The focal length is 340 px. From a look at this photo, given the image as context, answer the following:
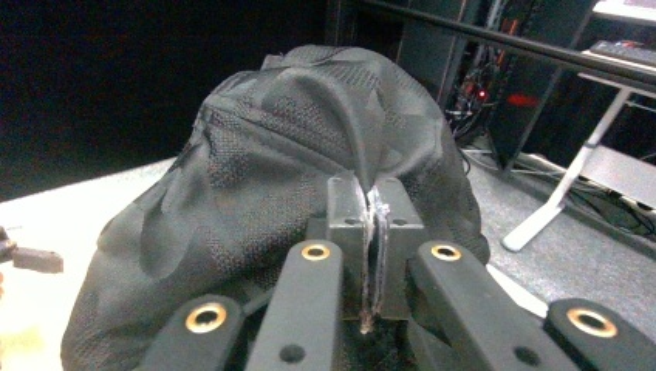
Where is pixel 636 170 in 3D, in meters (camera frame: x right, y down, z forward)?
(1.194, -0.055, 1.289)

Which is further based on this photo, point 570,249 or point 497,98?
point 497,98

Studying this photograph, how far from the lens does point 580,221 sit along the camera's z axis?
1569 mm

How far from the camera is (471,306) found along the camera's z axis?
0.057 m

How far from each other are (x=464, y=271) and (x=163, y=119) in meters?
1.181

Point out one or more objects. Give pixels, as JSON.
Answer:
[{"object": "cap", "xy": [287, 155]}]

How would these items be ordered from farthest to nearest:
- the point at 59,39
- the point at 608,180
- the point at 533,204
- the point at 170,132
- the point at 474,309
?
1. the point at 533,204
2. the point at 608,180
3. the point at 170,132
4. the point at 59,39
5. the point at 474,309

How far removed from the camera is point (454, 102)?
5.723ft

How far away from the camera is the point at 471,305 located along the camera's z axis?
5.8cm

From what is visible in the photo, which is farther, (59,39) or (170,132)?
(170,132)

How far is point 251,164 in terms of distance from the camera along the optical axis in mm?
111

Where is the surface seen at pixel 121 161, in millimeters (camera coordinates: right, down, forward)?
(-656, -75, 1065)

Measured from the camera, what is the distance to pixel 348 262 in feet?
0.272

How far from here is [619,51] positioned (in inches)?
40.91

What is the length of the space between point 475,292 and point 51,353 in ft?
1.505

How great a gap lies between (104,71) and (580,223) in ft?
6.475

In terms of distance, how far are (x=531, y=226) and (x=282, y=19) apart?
132.6 cm

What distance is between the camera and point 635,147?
1418mm
